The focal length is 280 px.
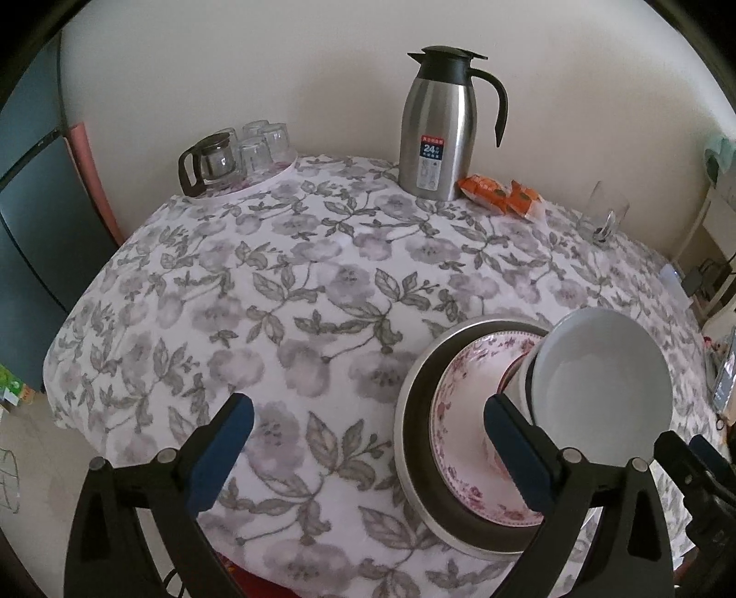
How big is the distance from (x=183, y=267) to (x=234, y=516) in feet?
1.128

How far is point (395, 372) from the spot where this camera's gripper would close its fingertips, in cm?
14.2

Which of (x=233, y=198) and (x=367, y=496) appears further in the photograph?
(x=233, y=198)

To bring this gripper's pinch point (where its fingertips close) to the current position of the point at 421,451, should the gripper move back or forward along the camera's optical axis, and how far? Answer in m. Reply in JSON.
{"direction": "forward", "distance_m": 0.064}

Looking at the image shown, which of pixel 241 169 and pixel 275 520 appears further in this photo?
pixel 241 169

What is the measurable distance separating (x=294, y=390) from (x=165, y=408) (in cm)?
15.0

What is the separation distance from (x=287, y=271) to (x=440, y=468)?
0.282m

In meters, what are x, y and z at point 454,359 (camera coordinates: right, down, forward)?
(0.075, 0.036, 0.233)

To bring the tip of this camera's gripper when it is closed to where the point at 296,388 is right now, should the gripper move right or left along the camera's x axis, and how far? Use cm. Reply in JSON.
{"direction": "left", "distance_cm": 6.7}

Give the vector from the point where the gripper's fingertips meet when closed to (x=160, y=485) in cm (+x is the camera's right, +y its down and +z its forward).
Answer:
(-5.4, 1.0, -8.1)

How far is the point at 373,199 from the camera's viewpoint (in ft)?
1.477

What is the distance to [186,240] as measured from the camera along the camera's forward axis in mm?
397

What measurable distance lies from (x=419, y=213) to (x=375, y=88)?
1.047 ft

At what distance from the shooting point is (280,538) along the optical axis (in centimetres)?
17.3

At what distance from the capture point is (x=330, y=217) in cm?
41.7

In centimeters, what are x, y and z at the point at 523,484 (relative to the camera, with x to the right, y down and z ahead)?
(5.1, 5.4, 6.9)

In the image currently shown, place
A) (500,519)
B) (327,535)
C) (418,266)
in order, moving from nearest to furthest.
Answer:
1. (500,519)
2. (327,535)
3. (418,266)

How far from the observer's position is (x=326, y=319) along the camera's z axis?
11.96 inches

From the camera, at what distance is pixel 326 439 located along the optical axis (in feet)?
0.754

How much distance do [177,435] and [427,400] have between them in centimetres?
24.5

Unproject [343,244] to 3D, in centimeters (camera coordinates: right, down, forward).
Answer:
(-3.2, -9.9, 37.8)

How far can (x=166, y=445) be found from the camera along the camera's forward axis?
210 millimetres

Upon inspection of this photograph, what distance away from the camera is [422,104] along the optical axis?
338mm

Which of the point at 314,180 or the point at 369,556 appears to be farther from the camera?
the point at 314,180

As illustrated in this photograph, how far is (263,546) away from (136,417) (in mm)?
198

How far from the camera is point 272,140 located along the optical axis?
1.558 ft

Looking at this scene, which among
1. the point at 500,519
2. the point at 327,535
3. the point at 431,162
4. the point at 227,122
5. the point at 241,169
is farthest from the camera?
the point at 227,122
